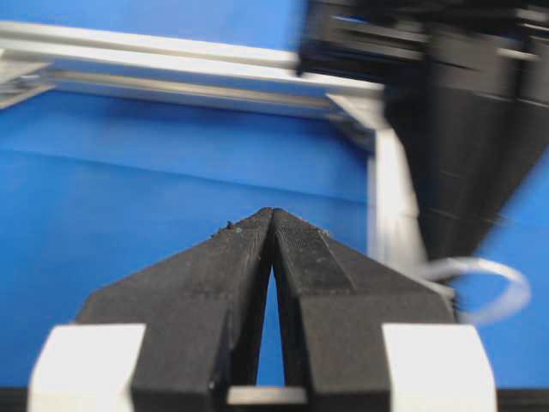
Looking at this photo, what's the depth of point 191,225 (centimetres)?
28.8 cm
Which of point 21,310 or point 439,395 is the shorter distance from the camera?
point 439,395
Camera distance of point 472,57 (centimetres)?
18.3 cm
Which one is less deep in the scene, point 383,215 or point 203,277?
point 203,277
